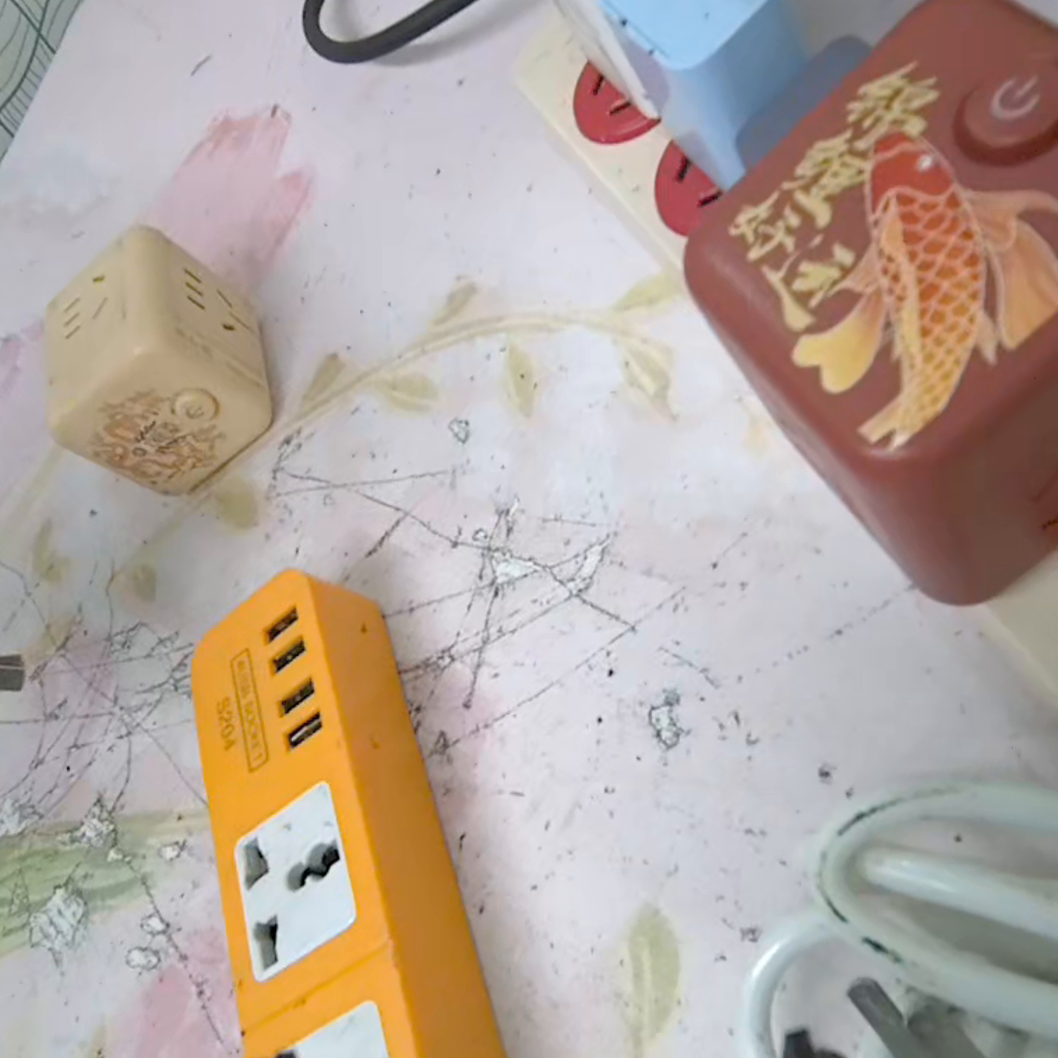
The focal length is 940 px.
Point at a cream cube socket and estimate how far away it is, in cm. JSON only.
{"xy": [152, 332], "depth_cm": 29.8}
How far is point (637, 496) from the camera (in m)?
0.245
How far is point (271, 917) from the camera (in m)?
0.228
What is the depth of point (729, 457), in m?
0.234
